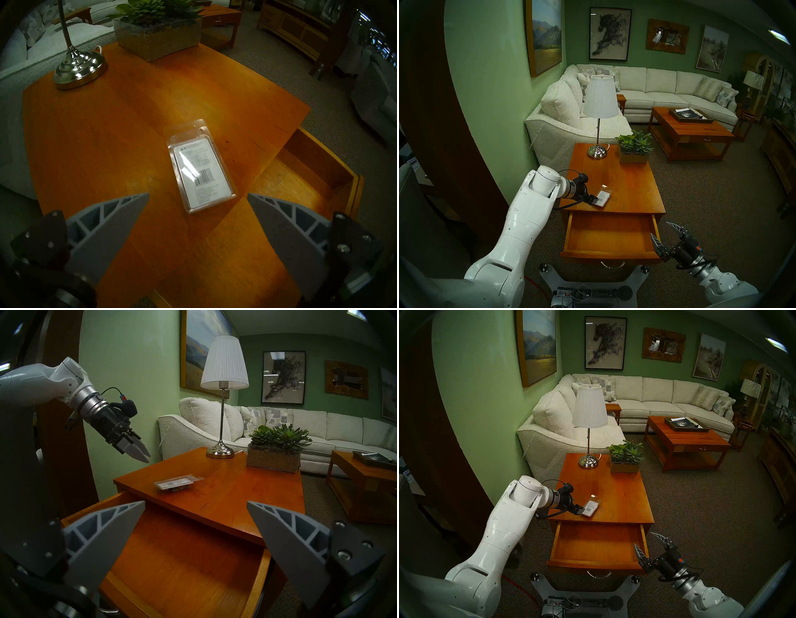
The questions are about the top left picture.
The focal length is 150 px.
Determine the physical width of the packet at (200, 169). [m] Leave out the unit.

0.074

